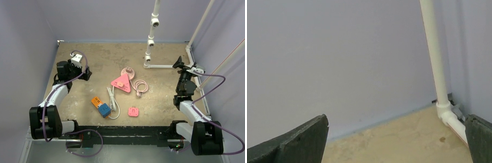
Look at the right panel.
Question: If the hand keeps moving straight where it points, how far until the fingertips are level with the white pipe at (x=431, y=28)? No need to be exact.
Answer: around 30 centimeters

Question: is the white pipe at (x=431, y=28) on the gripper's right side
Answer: yes

